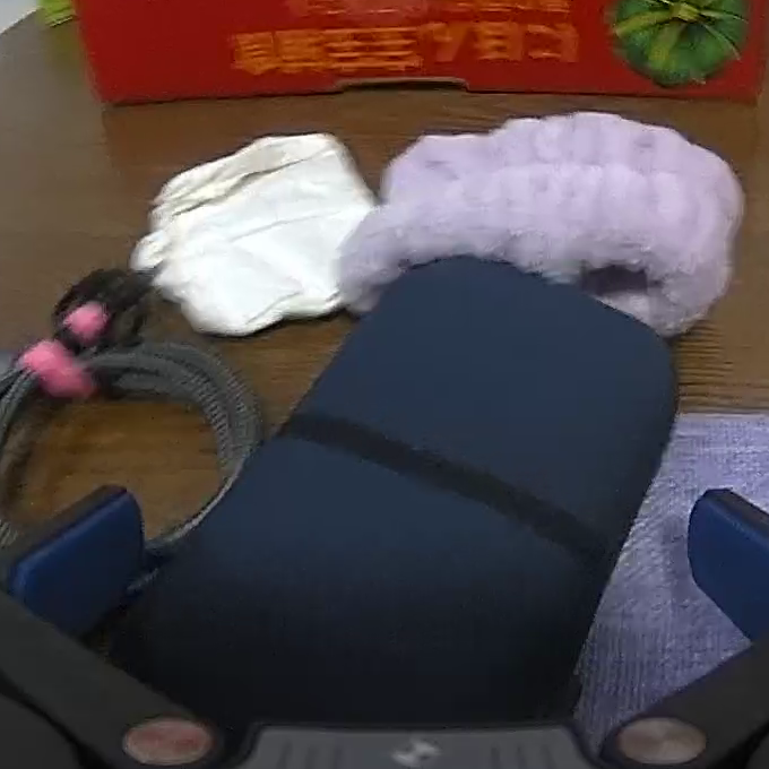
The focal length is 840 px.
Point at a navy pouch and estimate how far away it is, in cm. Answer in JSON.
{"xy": [451, 500], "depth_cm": 14.3}
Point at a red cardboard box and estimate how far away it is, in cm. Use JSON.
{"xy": [429, 36], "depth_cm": 35.0}
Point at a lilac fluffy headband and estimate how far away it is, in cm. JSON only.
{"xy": [564, 206], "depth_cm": 19.5}
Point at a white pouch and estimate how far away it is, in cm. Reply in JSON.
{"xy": [259, 245], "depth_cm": 25.8}
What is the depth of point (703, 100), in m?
0.343
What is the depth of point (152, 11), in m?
0.363
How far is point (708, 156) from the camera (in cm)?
20.9
